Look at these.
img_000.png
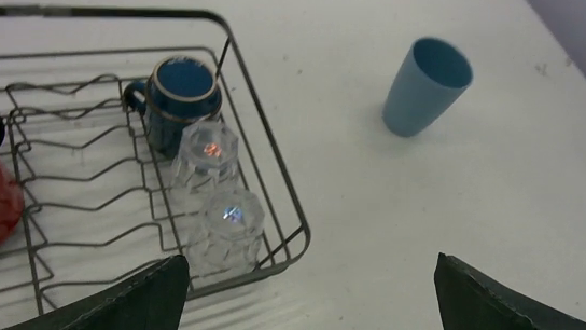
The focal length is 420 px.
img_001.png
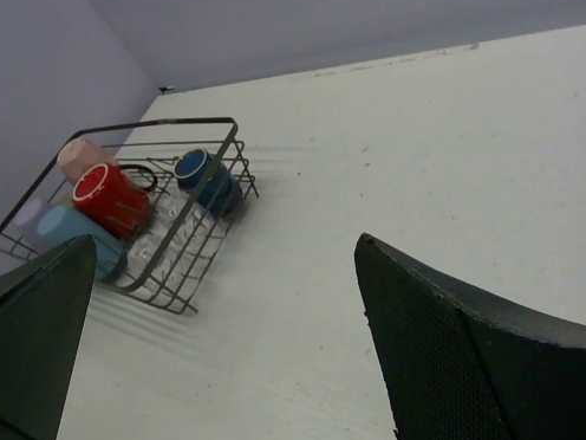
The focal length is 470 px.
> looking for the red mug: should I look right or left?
left
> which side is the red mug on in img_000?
left
